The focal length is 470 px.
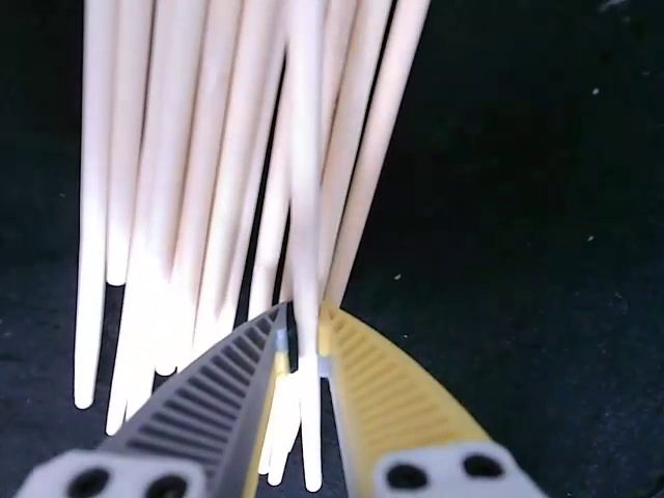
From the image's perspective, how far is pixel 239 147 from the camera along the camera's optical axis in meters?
0.099

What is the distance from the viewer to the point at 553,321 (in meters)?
0.133

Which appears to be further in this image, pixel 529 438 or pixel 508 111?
pixel 529 438

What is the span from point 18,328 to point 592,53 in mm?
151

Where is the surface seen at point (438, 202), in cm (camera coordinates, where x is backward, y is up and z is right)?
(-11.2, 0.9, 2.8)

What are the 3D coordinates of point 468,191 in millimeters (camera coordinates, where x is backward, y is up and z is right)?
(-111, 12, 35)

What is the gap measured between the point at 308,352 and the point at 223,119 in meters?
0.063

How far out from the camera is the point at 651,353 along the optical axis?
14.2cm

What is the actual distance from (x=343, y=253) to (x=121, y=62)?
6.4 cm

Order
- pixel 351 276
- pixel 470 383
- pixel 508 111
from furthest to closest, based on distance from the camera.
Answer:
pixel 470 383 → pixel 351 276 → pixel 508 111

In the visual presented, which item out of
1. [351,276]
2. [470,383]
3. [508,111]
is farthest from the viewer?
[470,383]

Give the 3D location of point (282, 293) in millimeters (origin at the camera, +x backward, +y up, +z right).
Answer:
(-122, -13, -10)

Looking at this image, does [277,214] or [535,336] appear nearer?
[277,214]

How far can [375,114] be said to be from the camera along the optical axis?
101 millimetres

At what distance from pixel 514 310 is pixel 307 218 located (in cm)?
6.5

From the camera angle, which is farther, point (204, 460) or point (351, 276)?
point (351, 276)

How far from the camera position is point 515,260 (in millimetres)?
122

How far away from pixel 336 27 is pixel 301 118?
18 mm

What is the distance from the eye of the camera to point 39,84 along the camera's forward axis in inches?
3.70

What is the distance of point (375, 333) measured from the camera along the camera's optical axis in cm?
11.2

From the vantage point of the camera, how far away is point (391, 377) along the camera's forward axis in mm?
99

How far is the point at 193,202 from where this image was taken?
10.7 centimetres

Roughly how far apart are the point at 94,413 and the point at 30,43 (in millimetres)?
106
